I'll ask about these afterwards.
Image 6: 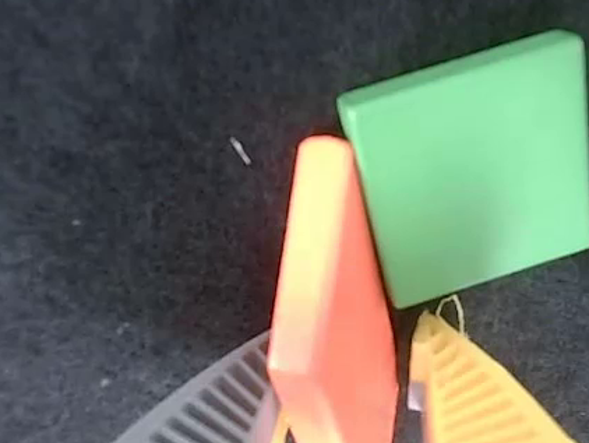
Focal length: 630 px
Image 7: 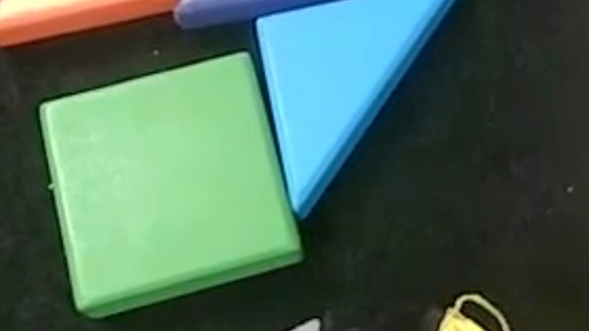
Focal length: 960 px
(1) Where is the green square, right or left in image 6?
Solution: Right
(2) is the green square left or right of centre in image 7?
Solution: Left
